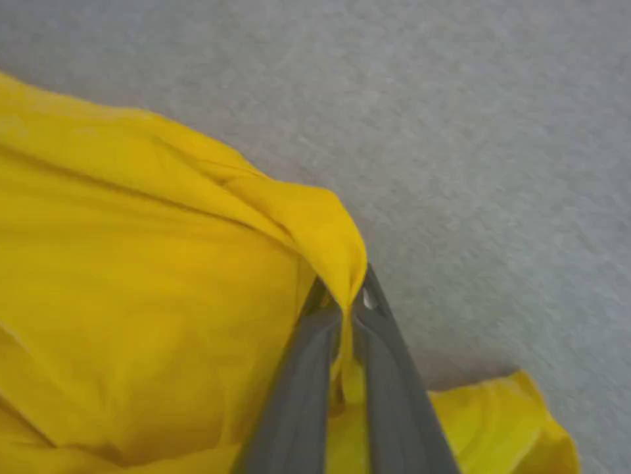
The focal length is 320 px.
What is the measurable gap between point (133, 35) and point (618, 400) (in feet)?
0.685

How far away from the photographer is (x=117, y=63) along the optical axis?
0.369 feet

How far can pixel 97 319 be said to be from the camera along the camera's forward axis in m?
0.108

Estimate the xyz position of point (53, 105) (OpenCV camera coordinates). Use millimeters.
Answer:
(-87, -44, 109)

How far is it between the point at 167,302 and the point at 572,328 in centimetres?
13.6

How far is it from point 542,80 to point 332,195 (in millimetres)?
83

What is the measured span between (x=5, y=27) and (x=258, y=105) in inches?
4.07

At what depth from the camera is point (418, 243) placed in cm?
10.6

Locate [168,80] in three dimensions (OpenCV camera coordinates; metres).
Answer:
(-0.050, -0.053, 0.112)

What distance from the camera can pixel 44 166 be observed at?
0.112 meters

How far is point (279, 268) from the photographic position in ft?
0.354

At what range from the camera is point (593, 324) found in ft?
0.335

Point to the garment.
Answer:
(110,276)

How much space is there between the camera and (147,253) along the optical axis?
0.366 ft

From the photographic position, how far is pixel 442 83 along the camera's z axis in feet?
0.349
